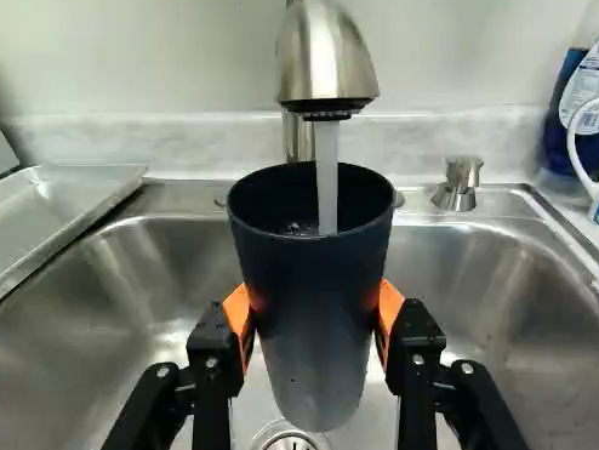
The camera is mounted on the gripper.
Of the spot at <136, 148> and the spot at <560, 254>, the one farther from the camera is the spot at <136, 148>.
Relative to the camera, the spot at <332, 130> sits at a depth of 137 millimetres.
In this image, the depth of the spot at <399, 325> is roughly 129 millimetres.
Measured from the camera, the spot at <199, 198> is 435 millimetres away.
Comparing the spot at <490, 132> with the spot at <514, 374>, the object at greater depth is the spot at <490, 132>.
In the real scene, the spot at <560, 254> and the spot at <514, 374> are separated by 147 millimetres, point to point.
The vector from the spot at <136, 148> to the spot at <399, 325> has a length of 512 millimetres.
